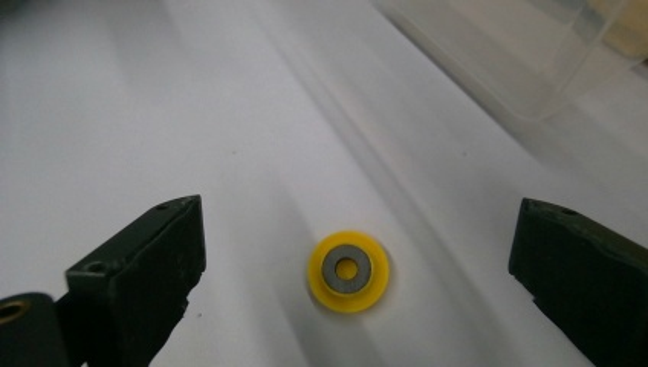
**Question:** From where the camera stands, is the small yellow disc at column 349, row 271 or point column 566, row 324 closer?
**Answer:** point column 566, row 324

**Question:** how far away is point column 132, row 228 from the camera in this shot
Use centimetres.
**Answer:** 7.1

**Question:** Could you check which is nearer to the camera, point column 281, row 175 or point column 529, row 347?
**Answer:** point column 529, row 347

